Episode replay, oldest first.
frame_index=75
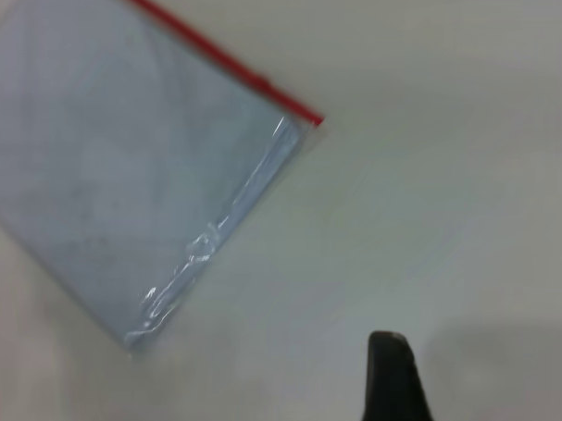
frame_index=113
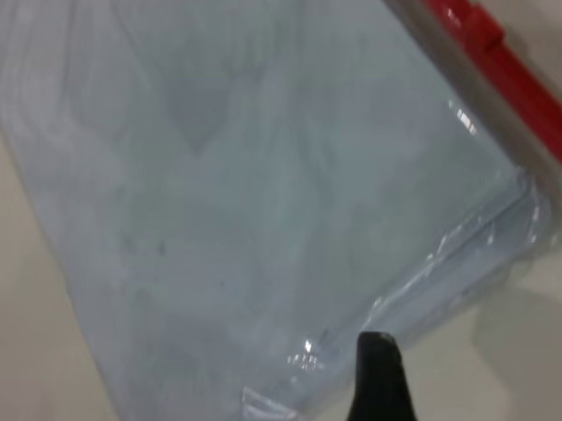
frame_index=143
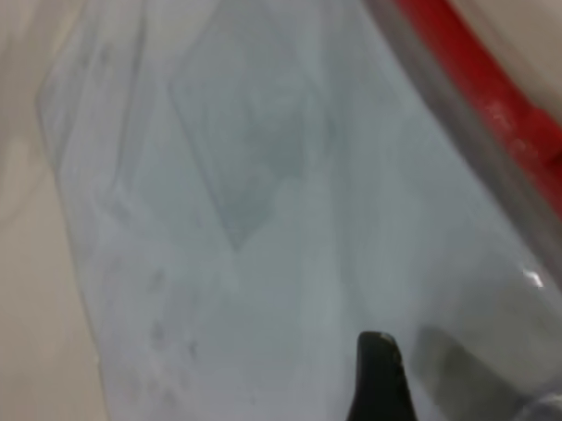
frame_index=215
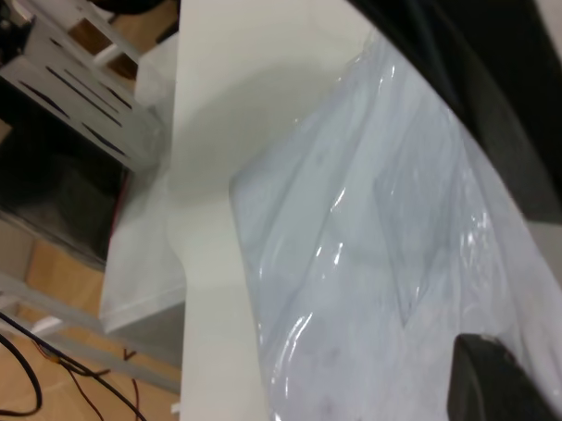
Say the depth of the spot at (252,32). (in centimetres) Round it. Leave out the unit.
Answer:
51
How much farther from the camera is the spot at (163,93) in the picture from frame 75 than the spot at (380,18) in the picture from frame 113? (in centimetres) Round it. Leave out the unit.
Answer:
29
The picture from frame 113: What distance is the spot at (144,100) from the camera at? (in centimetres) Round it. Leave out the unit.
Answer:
26
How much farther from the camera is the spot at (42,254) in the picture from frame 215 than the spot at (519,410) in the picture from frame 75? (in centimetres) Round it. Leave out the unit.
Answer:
198
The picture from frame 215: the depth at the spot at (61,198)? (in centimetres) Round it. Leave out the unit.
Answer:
108
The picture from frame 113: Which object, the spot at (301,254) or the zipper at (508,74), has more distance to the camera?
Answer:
spot at (301,254)
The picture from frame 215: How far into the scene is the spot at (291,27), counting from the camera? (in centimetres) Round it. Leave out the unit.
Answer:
47
